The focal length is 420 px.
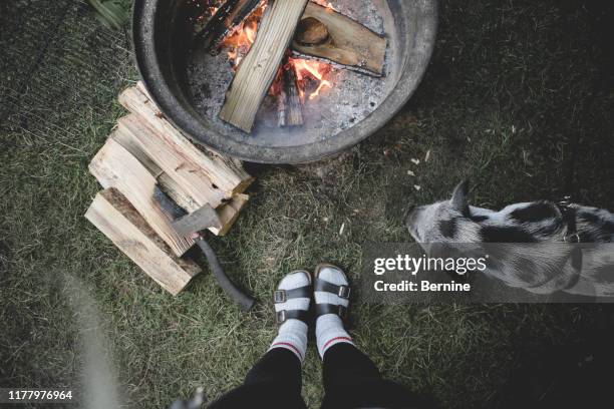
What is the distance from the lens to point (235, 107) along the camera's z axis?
222cm

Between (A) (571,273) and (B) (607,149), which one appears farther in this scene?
(B) (607,149)

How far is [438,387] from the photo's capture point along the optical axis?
282cm

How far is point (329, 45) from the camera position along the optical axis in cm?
231

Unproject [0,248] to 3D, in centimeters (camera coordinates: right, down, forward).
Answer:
(-213, 30, 295)

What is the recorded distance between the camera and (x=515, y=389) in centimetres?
282

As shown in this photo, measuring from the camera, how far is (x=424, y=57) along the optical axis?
6.22 feet

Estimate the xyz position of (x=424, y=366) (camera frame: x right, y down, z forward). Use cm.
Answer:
(78, 108, 281)

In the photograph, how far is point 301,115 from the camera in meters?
2.37

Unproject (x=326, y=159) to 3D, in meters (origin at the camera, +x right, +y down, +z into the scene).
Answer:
(0.13, -0.30, 2.84)

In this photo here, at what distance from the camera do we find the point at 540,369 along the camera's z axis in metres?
2.81

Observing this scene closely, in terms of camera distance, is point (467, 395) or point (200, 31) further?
point (467, 395)

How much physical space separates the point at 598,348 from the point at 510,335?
585 millimetres

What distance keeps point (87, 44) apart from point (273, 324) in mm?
2244

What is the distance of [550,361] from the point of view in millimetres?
2811

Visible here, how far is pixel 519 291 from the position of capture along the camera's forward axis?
2.82 metres

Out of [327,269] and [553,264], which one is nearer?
[553,264]

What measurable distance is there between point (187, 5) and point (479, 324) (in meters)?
2.65

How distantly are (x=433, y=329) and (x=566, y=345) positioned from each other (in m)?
0.88

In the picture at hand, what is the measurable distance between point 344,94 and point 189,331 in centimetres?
184

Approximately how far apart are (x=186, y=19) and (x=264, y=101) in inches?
24.1
